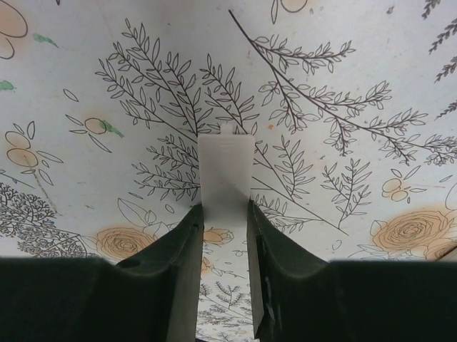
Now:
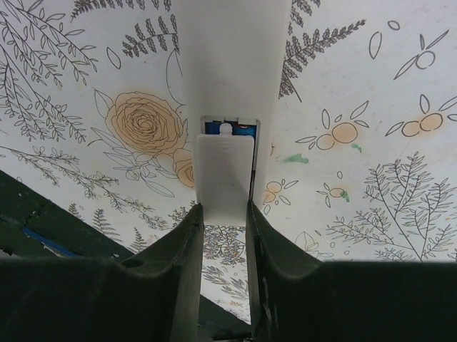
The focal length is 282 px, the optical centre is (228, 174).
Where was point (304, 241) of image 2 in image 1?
[133, 212]
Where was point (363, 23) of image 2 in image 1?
out of view
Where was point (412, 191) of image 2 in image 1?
[183, 93]
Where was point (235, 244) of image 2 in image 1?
[66, 237]
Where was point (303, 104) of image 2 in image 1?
out of view
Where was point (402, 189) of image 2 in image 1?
[169, 95]
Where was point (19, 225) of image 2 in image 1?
out of view
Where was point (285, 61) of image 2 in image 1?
out of view
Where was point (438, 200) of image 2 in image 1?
[231, 98]
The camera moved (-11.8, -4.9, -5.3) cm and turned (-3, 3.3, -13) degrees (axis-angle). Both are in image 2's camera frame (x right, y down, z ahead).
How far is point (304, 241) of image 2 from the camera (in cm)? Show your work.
Same point in image 1: (133, 212)
Lens distortion: small
With the camera's turn undone = (133, 212) rotated by (3, -3.3, 13) degrees = (110, 173)
Shift in x = 110 − 304 = -194 px
Pixels from centre = 110 − 228 = -118 px
Depth = (focal length × move right − pixels from centre × move ahead) / shift = (282 × (-11.8) − (-118) × (-5.3)) / (-194) = (-3327.6 − 625.4) / (-194) = -3953 / (-194) = 20.4 cm
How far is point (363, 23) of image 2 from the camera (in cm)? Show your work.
Same point in image 1: out of view, so can't triangulate
Depth by eye ≈ 10.0 cm
